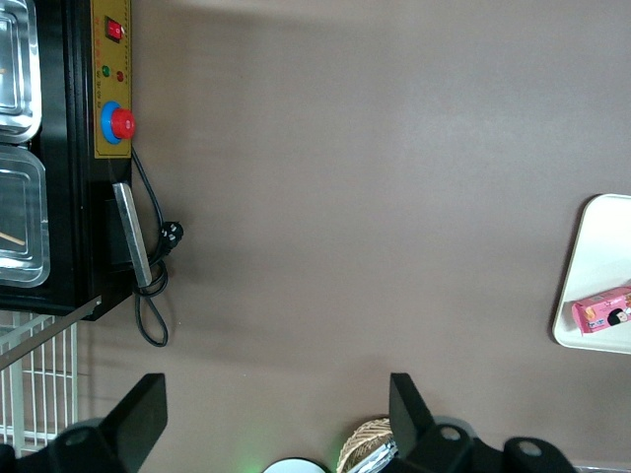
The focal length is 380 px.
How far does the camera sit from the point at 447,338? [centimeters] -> The depth is 63.8 cm.
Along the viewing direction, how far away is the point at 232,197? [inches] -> 23.6 in from the camera.
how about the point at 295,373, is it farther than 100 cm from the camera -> No
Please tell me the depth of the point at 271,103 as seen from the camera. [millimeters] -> The point at 271,103 sits about 566 mm away.
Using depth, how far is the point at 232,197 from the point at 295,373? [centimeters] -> They're about 32.1 cm apart.
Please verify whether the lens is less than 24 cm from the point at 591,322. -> No
